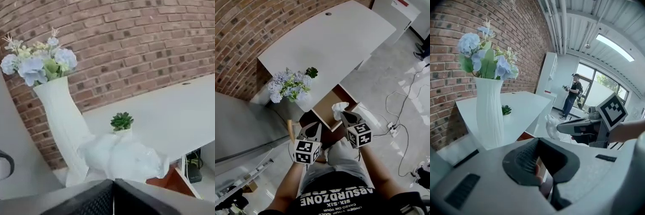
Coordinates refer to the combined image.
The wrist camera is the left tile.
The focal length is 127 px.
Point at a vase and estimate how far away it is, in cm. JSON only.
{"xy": [64, 125], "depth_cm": 26.1}
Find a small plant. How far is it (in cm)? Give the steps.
Location: (122, 122)
Endpoints: (110, 123), (132, 119)
Apparent size = sqrt((132 - 110)^2 + (123 - 119)^2) = 22 px
Real size ≈ 6.8 cm
Distance from the camera = focal length * real size / apparent size = 127 * 6.8 / 22 = 39.3 cm
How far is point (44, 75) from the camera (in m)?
0.20
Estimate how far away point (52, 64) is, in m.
0.20
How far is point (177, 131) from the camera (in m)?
0.37
